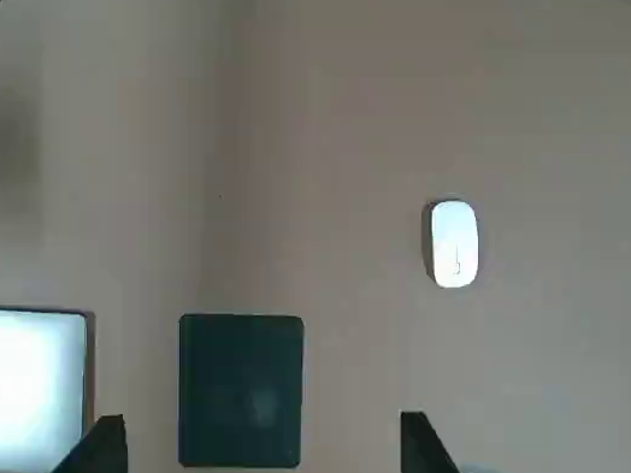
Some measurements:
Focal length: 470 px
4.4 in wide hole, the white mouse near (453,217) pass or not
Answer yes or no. Yes.
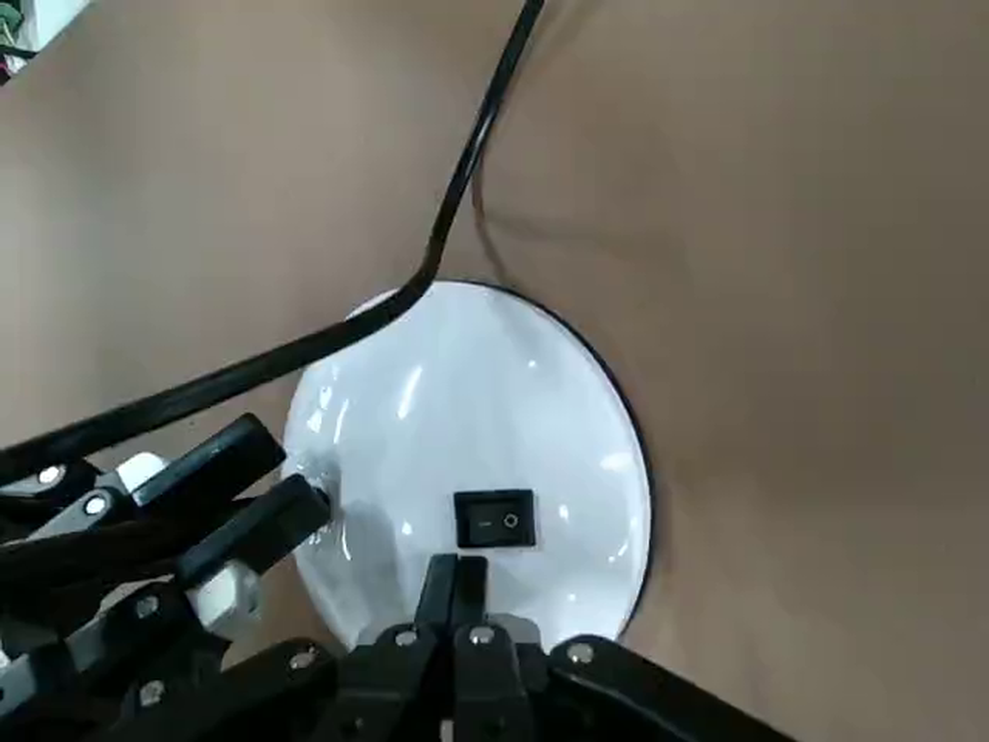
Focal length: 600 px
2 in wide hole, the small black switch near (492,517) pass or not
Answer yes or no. Yes.
